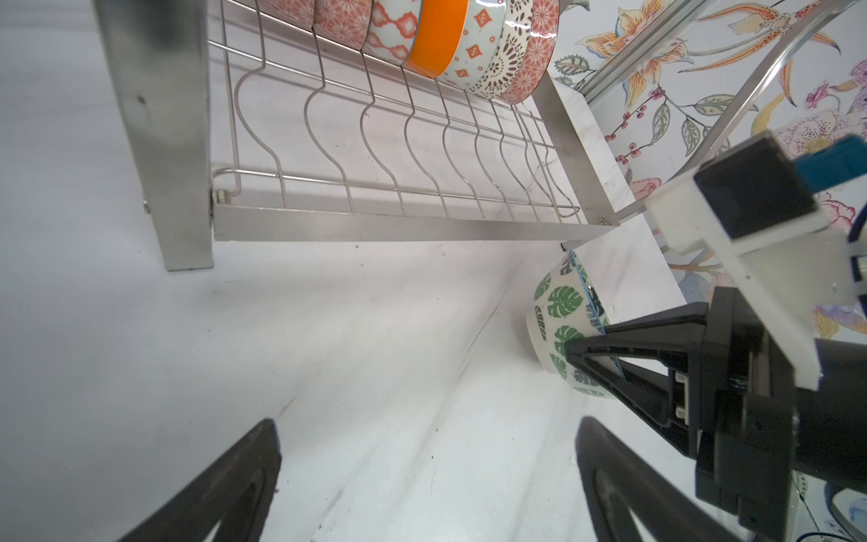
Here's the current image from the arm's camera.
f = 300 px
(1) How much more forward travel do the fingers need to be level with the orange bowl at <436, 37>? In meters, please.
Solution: approximately 0.223 meters
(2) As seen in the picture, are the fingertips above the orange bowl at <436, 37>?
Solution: no
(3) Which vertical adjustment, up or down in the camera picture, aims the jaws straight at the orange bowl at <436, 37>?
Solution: up
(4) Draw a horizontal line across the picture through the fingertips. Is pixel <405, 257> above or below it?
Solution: above
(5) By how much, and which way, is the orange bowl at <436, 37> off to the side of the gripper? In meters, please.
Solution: 0.006 meters right
